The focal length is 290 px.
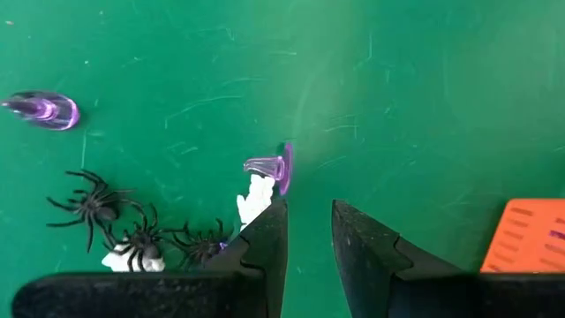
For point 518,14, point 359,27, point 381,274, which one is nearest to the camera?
point 381,274

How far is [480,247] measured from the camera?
0.17 meters

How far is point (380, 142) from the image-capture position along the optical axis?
0.492 feet

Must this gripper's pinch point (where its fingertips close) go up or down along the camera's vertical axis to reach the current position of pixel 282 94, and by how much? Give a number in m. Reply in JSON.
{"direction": "up", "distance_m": 0.051}

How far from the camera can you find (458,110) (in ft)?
0.52

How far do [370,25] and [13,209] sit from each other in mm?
180

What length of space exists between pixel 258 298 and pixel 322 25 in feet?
0.42

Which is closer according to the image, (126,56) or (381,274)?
(381,274)

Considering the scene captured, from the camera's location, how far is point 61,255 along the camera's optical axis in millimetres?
122

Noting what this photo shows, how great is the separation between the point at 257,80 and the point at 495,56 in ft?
0.45

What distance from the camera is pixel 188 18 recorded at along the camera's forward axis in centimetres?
12.4

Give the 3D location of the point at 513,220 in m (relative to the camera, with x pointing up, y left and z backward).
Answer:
(-0.033, -0.129, -0.160)

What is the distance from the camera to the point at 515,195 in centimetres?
17.4

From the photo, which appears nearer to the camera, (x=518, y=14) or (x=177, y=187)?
(x=177, y=187)

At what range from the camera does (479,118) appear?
6.39 inches

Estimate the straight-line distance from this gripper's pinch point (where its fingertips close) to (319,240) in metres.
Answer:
0.04

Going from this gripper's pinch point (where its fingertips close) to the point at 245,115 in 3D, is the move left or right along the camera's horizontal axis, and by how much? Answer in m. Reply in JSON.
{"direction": "left", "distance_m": 0.028}

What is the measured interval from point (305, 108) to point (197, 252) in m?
0.08

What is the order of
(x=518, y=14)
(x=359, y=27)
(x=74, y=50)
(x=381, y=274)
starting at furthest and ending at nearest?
1. (x=518, y=14)
2. (x=359, y=27)
3. (x=74, y=50)
4. (x=381, y=274)

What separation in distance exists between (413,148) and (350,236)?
0.09 m

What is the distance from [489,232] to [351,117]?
0.378ft

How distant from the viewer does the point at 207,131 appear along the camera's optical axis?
0.13m

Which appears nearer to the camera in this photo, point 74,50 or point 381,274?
point 381,274

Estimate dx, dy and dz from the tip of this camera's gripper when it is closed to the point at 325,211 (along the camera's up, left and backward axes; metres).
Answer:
(-0.007, -0.011, -0.037)

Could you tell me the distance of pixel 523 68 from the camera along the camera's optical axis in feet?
0.54

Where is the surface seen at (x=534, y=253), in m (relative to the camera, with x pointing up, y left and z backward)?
(-0.046, -0.125, -0.142)

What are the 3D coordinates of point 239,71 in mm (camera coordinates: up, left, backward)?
(41, 21, -131)
